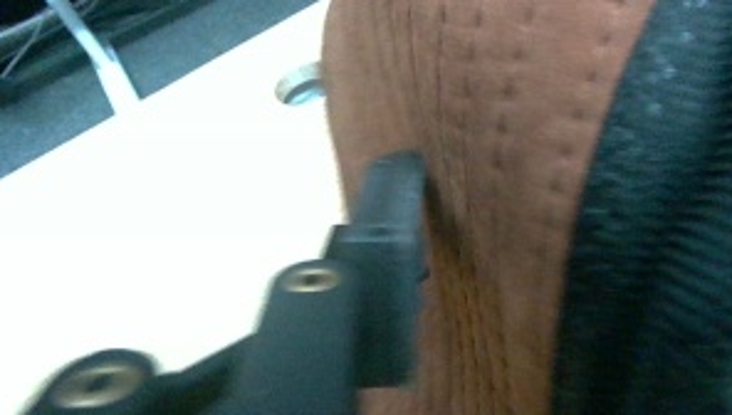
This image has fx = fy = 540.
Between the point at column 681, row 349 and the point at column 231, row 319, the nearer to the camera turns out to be the point at column 681, row 349.
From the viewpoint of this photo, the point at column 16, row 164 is 1.426 m away.
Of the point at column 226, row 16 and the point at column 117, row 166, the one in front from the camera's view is the point at column 117, row 166.
